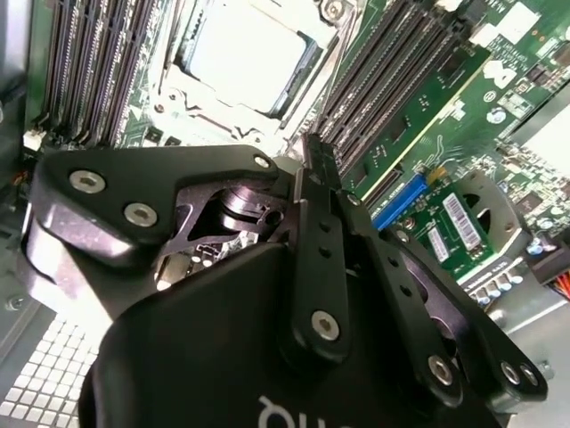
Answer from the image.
[request] From where this photo was taken, how far away is the point at column 485, row 213? Give it in inches. Roughly is fine.
[reply] The depth is 6 inches.
[request] Looking at this photo, is the point at column 297, row 174 or the point at column 156, row 189 farther from where the picture was taken?
[reply] The point at column 297, row 174 is farther.
[request] What's the distance between the point at column 419, row 382 and the point at column 156, row 189? Give it in inches. Roughly is fine.
[reply] Around 3 inches.
[request] How far into the scene is the point at column 419, row 61, counting from the camera? Give it in inches. Roughly is fine.
[reply] The camera is 6 inches from the point at column 419, row 61.
[request] does the camera sit more than 1 inch from the point at column 419, row 382
Answer yes or no.
[reply] yes
[request] As seen in the photo, which lies farther from the camera: the point at column 479, row 89 or the point at column 458, row 304?
[reply] The point at column 479, row 89 is the farther one.
[request] Compute the norm of the vector from the point at column 297, row 174 to the point at column 485, row 213. Give it in inches. Roughly is fine.
[reply] I'd say 4 inches.
